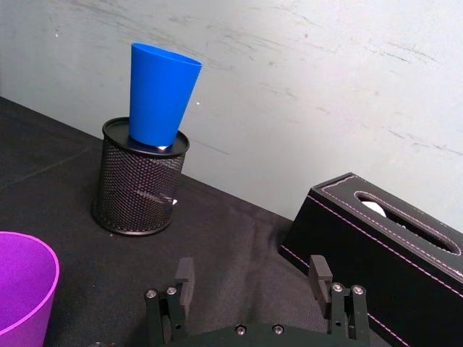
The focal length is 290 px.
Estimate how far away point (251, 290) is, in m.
0.28
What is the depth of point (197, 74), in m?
0.25
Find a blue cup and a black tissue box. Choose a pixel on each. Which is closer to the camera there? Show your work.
Blue cup: pixel (160, 95), depth ≈ 23.9 cm
Black tissue box: pixel (376, 231), depth ≈ 26.4 cm
Compare the depths: 23.9 < 26.4
Answer: blue cup
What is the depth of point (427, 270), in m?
0.24
